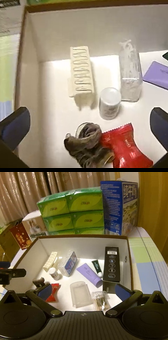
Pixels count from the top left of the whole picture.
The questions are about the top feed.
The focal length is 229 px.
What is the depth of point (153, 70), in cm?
36.3
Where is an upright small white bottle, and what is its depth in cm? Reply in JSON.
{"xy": [109, 104], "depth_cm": 27.8}
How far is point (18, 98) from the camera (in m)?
0.208
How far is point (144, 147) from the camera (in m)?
0.283
